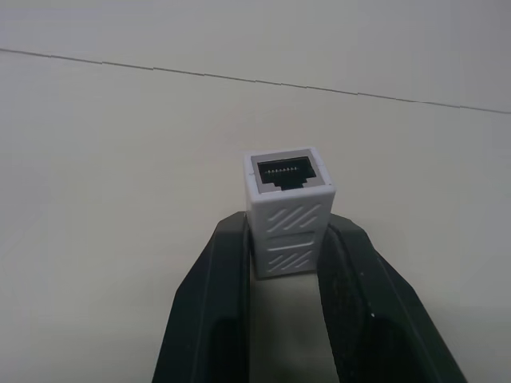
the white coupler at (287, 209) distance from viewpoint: 7.8 centimeters.
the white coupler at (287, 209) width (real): 2.1 centimeters.
